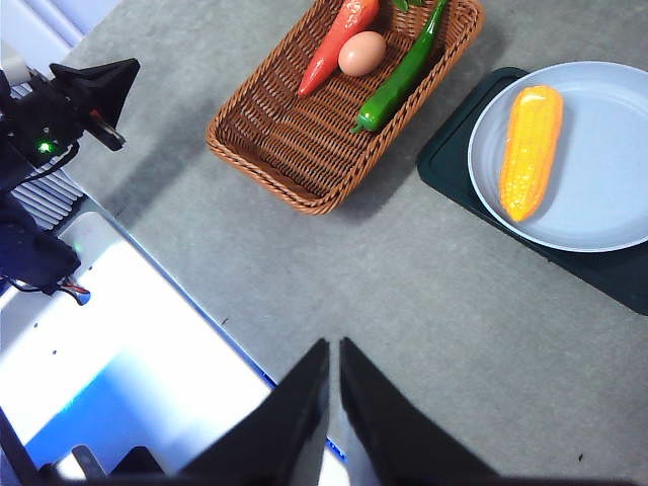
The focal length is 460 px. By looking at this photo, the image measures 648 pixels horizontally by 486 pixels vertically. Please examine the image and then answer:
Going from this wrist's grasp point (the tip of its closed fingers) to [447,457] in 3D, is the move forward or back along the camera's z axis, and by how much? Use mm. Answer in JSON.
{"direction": "back", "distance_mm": 54}

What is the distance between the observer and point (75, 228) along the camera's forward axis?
2.033 ft

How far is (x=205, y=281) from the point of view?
20.00 inches

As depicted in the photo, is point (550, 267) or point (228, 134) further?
point (228, 134)

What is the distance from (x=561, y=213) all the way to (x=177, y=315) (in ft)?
1.368

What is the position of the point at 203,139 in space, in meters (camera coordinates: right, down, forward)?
(-0.167, -0.132, 0.591)

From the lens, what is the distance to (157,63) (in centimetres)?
67.2

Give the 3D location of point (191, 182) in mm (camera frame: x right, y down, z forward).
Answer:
(-174, -73, 568)

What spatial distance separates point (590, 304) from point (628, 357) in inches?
1.98

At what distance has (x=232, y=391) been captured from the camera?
474mm

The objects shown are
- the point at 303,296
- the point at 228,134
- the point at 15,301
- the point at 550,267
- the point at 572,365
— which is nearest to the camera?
the point at 572,365

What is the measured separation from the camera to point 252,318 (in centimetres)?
47.7

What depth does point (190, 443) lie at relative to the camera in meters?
0.457

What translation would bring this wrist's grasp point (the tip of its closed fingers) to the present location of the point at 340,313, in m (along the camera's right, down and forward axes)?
(0.008, 0.042, 0.331)

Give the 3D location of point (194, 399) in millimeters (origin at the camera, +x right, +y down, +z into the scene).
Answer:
(-143, 165, 477)

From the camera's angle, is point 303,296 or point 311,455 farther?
point 303,296

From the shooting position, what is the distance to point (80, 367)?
1.710ft

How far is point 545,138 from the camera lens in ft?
1.371

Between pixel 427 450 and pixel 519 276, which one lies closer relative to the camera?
pixel 427 450

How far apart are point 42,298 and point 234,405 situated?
1.002ft

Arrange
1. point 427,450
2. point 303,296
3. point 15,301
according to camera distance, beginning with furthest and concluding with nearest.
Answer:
1. point 15,301
2. point 303,296
3. point 427,450

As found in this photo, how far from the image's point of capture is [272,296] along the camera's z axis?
48.1cm

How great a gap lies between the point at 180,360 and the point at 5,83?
30.8 cm

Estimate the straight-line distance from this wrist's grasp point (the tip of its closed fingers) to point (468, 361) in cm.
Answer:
31.6

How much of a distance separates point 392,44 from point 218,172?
10.30 inches

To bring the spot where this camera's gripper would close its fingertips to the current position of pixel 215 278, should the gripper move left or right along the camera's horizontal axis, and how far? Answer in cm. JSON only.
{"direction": "left", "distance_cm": 13.1}

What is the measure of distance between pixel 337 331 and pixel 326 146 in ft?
0.694
